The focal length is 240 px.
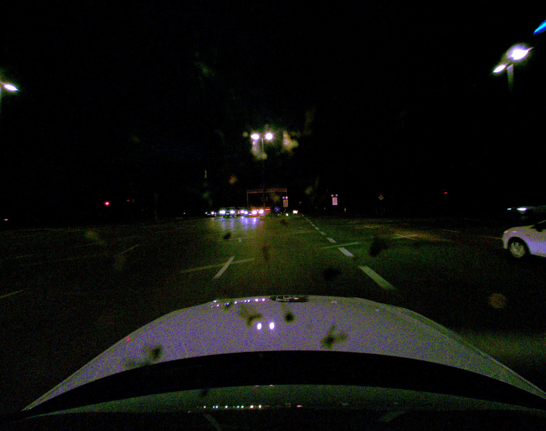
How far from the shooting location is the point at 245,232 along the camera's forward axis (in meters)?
15.1

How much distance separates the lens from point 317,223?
20806 mm

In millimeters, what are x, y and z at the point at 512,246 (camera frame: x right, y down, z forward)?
(6710, 854, 6470)

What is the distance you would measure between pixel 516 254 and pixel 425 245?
107 inches

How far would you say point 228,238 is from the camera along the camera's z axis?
488 inches

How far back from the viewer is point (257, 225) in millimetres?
20193

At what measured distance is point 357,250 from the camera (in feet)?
26.7

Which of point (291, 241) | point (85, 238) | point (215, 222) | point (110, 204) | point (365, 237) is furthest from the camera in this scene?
point (110, 204)

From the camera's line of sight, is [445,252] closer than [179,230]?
Yes

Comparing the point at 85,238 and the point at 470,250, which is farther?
the point at 85,238

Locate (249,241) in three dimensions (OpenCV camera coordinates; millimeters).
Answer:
(-1079, 1155, 11298)

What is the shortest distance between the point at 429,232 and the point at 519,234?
679 centimetres

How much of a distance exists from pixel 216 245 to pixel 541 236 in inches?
393

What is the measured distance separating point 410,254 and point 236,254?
547 cm

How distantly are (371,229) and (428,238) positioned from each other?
15.0 ft

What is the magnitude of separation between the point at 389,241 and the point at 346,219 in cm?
1565

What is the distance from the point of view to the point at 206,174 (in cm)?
3393

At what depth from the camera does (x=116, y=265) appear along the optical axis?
6.83 metres

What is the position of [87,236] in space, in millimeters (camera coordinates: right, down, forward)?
(-10981, 1188, 15116)

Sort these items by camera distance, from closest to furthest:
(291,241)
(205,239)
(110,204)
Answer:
(291,241) → (205,239) → (110,204)

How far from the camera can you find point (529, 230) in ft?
19.6

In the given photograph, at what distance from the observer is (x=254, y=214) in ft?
131

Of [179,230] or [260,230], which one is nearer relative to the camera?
[260,230]
